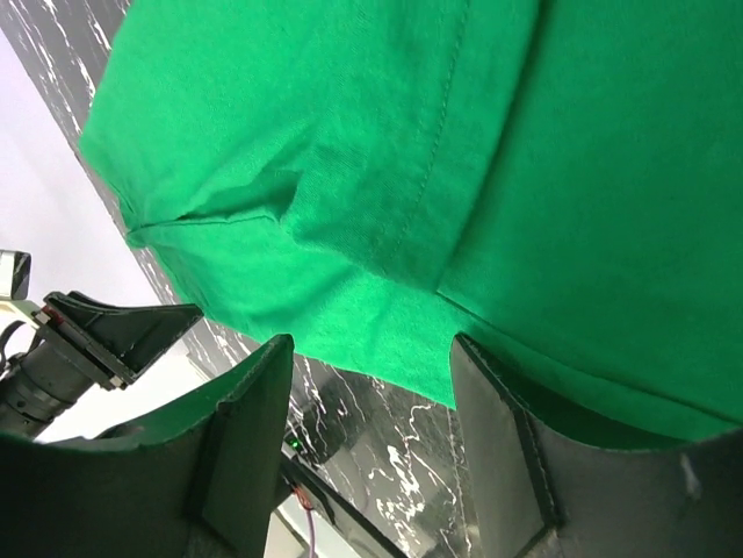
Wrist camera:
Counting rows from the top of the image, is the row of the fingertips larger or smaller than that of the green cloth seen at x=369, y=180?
larger
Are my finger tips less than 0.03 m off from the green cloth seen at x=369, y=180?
no
